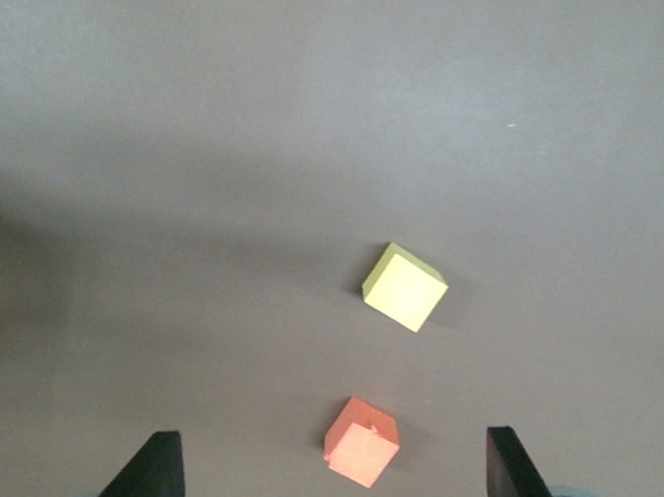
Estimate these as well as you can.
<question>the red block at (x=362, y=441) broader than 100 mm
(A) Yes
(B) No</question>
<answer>B</answer>
